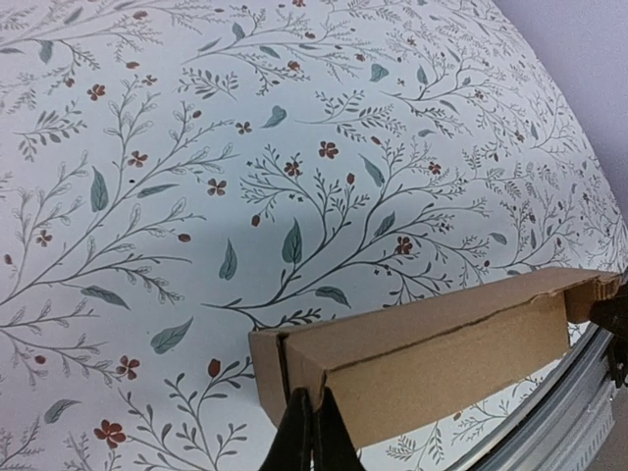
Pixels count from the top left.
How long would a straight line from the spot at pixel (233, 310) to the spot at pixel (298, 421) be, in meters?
about 0.136 m

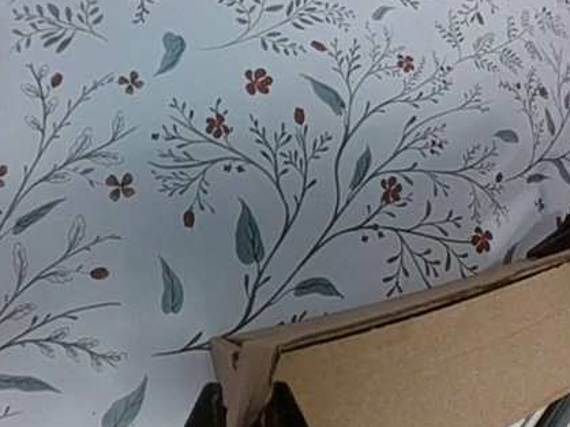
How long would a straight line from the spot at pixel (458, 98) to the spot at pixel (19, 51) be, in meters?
about 0.272 m

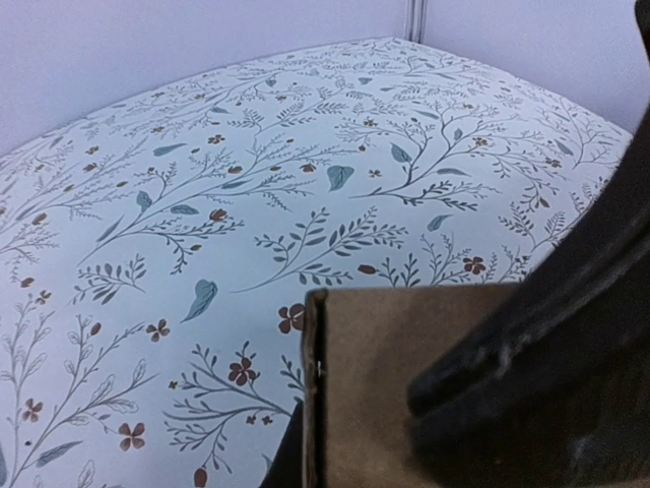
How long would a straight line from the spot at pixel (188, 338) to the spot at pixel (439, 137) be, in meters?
about 0.261 m

